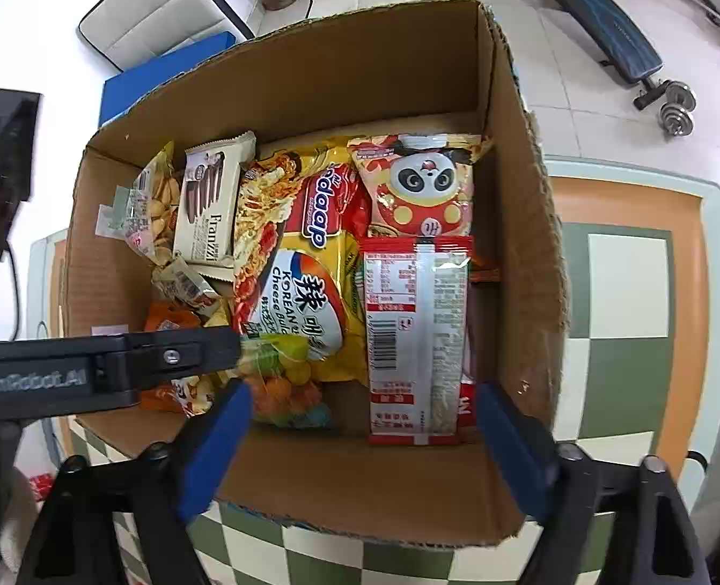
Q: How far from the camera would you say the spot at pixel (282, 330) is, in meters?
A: About 0.240 m.
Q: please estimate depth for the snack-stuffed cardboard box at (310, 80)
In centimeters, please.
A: About 19.9 cm.
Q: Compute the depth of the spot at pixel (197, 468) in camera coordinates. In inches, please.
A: About 2.9 in.
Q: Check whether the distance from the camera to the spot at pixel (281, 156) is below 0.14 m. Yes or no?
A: No.
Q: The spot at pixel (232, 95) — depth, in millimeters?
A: About 207 mm.
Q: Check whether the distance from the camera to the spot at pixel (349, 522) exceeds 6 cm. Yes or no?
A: Yes.
